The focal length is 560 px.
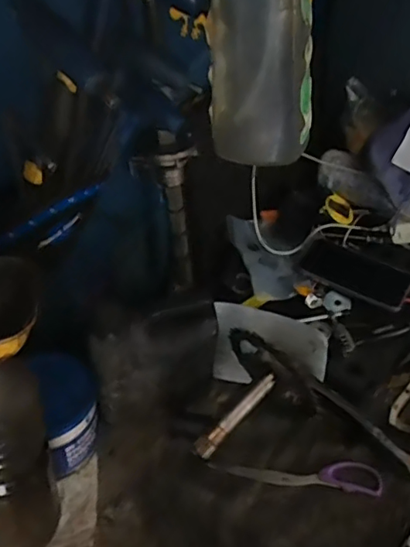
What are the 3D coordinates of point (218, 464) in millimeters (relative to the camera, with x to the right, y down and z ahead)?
(16, 213, 632)

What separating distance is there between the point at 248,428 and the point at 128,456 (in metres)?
0.14

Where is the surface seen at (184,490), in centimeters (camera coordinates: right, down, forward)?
(-2.1, 23.2, 61.1)

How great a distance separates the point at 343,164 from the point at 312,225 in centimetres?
11.0

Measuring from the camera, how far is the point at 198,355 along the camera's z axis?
612 mm

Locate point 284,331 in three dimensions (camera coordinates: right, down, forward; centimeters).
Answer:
(9.8, 7.1, 68.2)

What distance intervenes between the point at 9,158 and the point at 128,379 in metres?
0.25

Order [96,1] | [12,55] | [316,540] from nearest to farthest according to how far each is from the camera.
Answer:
[96,1]
[12,55]
[316,540]

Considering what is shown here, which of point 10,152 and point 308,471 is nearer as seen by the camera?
point 10,152

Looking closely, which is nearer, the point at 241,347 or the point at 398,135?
the point at 241,347

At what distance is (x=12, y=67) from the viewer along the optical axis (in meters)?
0.42

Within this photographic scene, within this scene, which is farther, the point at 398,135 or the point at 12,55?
the point at 398,135

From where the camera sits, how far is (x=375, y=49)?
2.620 feet

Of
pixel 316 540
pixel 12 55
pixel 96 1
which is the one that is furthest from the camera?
pixel 316 540

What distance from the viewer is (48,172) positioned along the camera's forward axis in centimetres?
49.0

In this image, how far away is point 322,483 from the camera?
609mm

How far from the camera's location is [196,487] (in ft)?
2.01

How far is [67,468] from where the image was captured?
61.0 centimetres

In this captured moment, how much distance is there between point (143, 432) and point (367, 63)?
2.080 ft

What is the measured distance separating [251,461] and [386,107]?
1.906ft

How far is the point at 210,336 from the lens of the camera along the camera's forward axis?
1.963 ft

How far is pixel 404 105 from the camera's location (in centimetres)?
82.0

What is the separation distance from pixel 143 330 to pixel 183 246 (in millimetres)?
163
